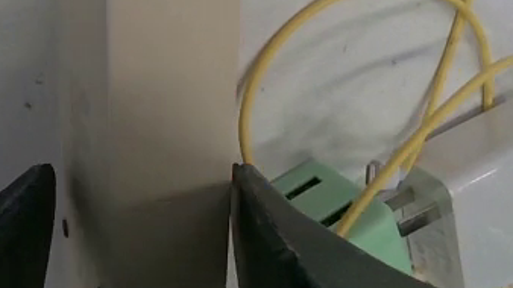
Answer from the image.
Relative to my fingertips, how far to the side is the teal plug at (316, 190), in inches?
right by 2.0
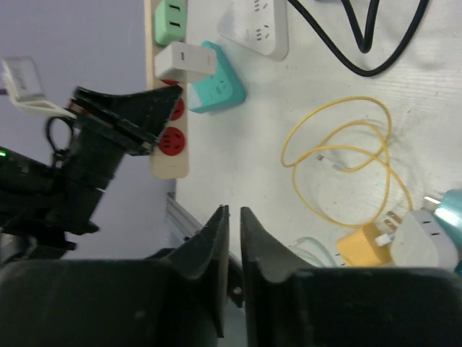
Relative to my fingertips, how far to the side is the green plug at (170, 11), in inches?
left by 2.8
